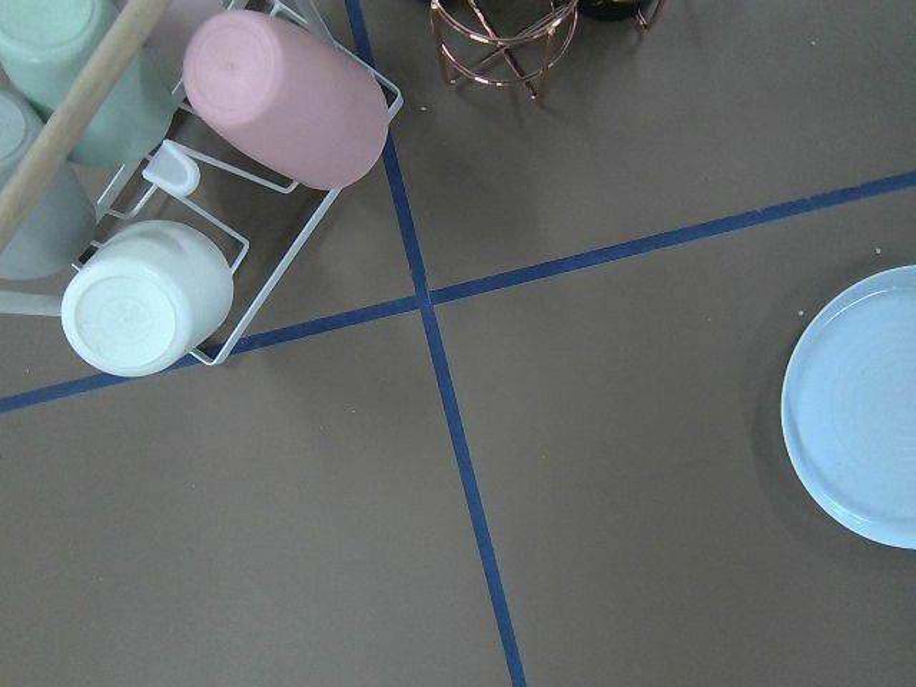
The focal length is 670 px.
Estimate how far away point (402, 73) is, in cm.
45.4
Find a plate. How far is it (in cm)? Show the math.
Position in the image: (850, 372)
Endpoints: (848, 289), (848, 527)
Span in the image = 527 - 289 = 238 px
Physical span: about 15.8 cm
Distance = focal length * physical span / span in the image = 670 * 15.8 / 238 = 44.5 cm
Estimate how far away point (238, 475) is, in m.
0.47
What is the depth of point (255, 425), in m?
0.47
